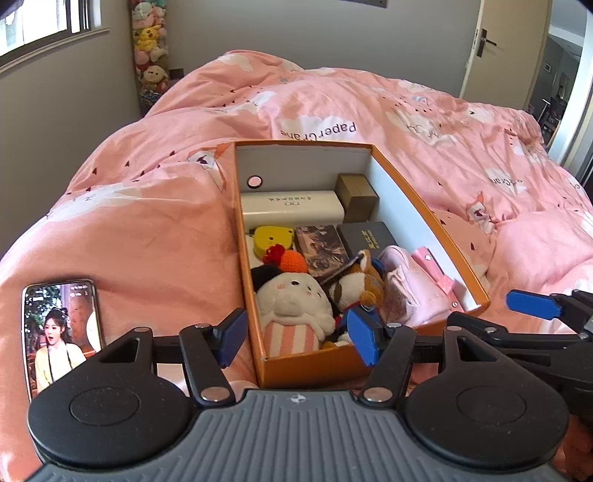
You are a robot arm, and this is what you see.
farther object (pixel (109, 320) | pixel (201, 102)):
pixel (201, 102)
the white case near (293, 208) depth from viewpoint (metres):
0.399
front-most of the white plush near (293, 300), the box near (426, 217):
white plush
